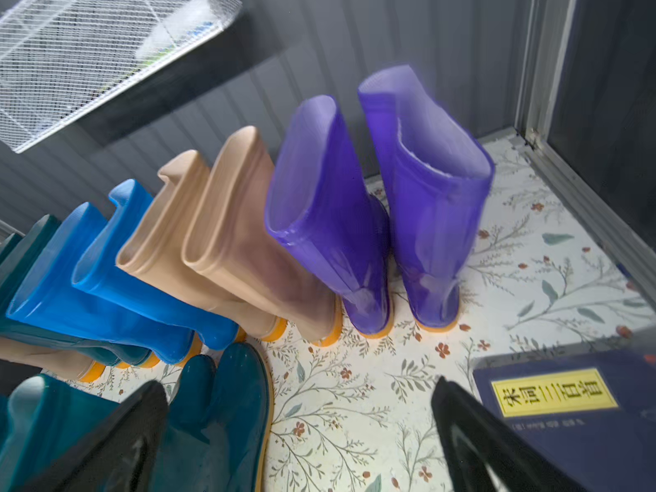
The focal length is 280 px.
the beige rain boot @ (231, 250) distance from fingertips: 6.4in
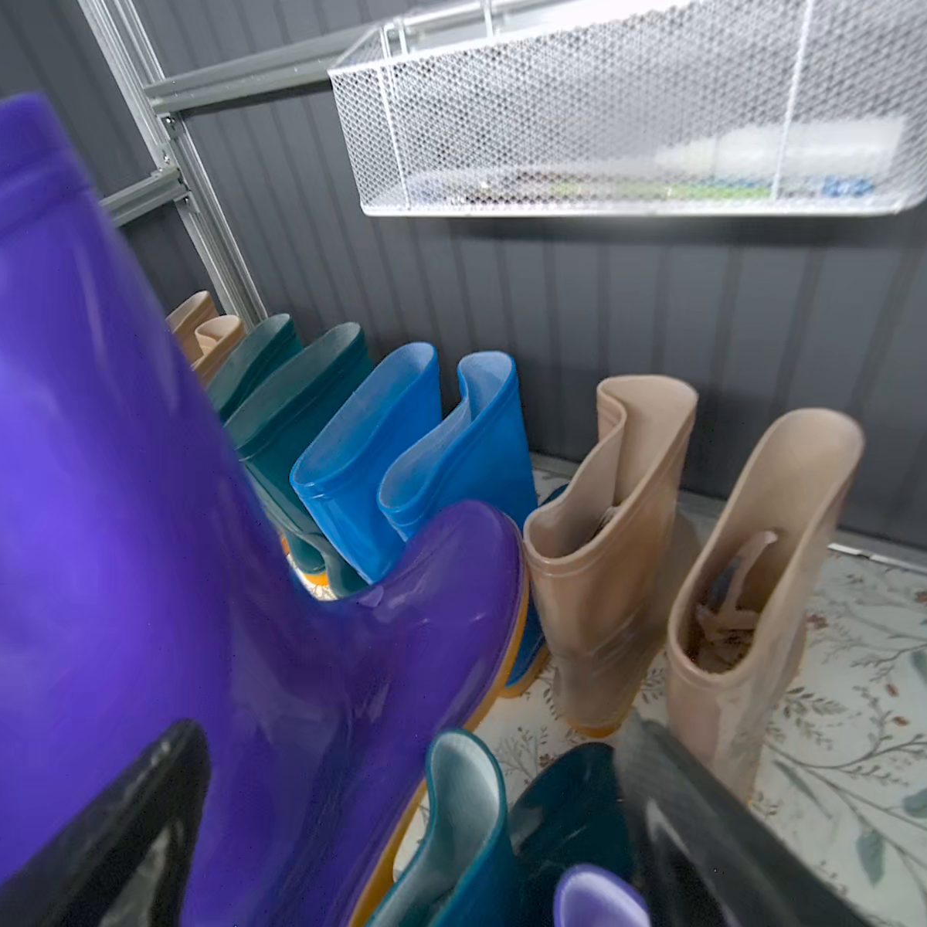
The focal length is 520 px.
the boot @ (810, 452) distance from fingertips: 11.0in
